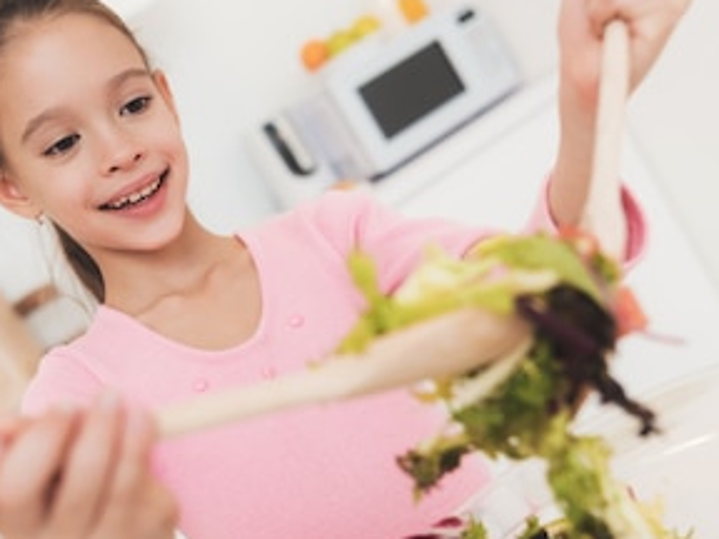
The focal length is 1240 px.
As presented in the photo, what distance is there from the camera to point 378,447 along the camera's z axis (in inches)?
37.8

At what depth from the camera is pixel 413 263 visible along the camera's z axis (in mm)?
970

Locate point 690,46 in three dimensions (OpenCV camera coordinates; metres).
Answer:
(0.54, -0.37, 2.07)

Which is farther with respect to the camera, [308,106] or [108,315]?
[308,106]

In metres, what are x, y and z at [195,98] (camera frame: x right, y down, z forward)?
(-0.33, -0.34, 2.49)

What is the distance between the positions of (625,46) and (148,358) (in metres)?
0.48

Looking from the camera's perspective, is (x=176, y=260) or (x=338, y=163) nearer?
(x=176, y=260)

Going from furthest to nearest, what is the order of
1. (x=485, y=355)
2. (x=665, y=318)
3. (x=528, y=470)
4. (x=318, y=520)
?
(x=665, y=318) > (x=318, y=520) > (x=528, y=470) > (x=485, y=355)

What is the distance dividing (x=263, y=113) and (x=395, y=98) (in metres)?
0.42

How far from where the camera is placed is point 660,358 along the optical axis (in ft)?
7.04

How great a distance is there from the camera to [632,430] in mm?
634

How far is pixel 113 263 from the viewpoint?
3.22 feet

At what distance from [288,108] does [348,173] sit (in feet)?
0.59

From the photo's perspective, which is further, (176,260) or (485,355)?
(176,260)

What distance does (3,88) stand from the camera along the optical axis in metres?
0.93

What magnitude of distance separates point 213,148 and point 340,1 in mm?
426

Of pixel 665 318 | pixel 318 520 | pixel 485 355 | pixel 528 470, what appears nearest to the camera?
pixel 485 355

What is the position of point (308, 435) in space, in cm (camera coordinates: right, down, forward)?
(-4, 13, 96)

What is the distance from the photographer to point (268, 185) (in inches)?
97.8

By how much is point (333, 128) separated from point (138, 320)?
4.34 feet

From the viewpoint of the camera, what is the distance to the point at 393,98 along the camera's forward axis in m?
2.21

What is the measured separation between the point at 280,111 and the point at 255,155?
0.10 m

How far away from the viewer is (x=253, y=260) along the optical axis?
1024 millimetres
